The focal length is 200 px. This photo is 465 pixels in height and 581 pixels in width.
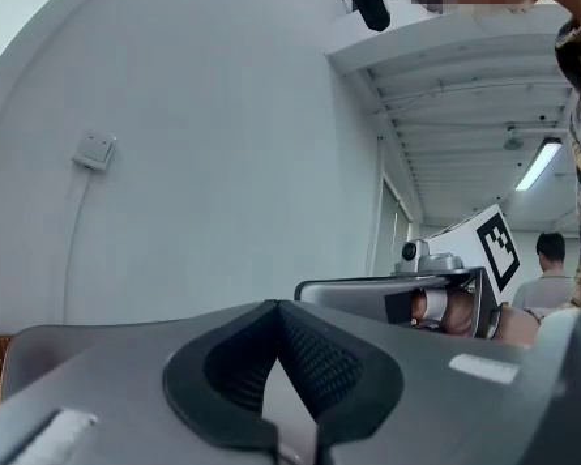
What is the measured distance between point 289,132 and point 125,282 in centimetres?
84.4

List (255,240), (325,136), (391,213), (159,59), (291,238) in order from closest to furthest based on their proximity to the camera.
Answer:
(159,59)
(255,240)
(291,238)
(325,136)
(391,213)

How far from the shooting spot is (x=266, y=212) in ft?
2.547

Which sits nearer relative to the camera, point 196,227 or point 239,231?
point 196,227

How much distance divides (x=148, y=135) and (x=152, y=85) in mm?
154

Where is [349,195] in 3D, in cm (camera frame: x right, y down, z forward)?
(41.5, -25.6, 134.3)

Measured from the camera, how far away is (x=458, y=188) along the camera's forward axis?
2.804 metres

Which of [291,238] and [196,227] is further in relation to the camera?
[291,238]

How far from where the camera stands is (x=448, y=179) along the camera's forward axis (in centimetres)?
264.0

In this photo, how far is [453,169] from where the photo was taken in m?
2.327

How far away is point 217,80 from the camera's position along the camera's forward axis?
1.747ft

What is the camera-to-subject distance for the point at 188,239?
54.6cm

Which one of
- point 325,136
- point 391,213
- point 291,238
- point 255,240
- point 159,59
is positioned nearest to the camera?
point 159,59

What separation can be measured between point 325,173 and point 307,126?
0.285 metres

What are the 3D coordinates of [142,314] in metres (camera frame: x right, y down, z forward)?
(-0.406, 0.242, 0.456)

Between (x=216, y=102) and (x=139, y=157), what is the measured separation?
31.9 centimetres

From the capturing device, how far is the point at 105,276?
379 millimetres

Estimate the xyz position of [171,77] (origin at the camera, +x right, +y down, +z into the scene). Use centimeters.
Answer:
(-35.3, -45.8, 42.0)

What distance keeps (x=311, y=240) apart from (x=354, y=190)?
2.092ft

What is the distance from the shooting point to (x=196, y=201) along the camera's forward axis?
55.3 cm

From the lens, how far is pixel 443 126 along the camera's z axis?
1.637 metres

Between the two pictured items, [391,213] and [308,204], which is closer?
[308,204]

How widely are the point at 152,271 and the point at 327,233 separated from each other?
905mm
